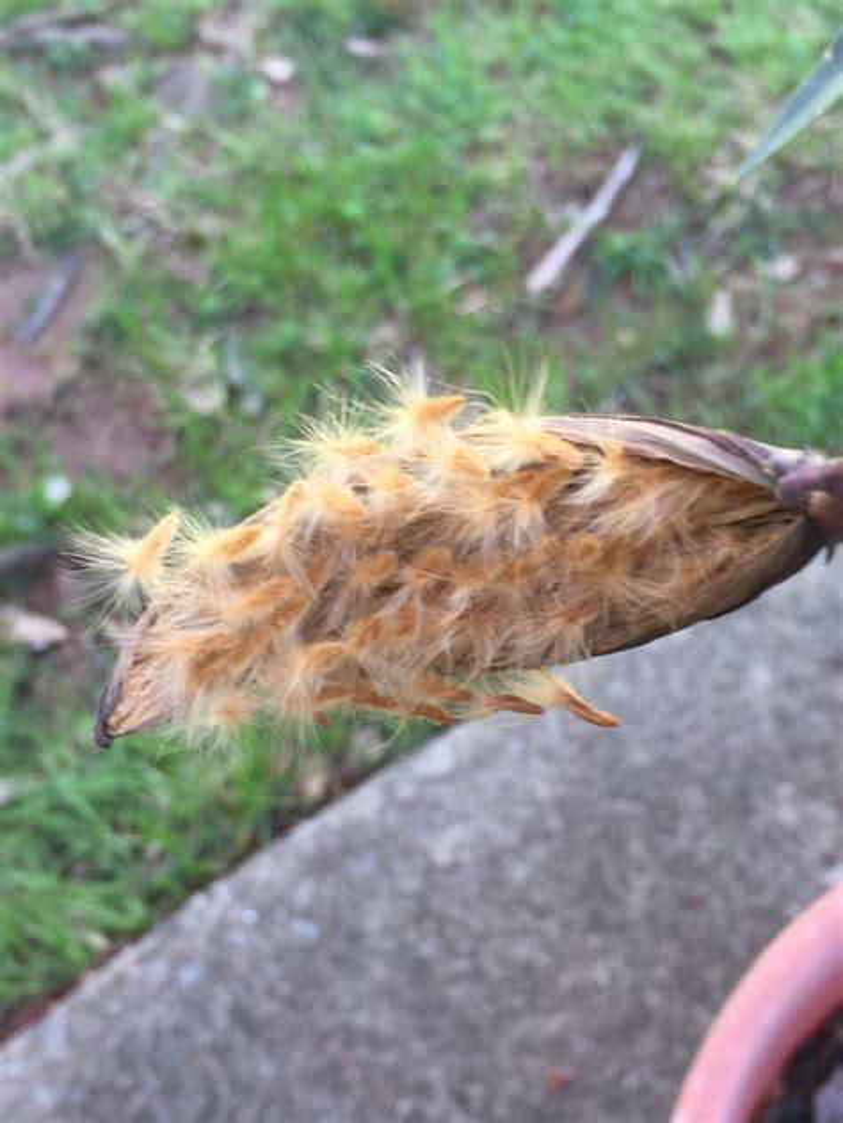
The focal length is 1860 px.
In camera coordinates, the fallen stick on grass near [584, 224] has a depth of 1.026m.
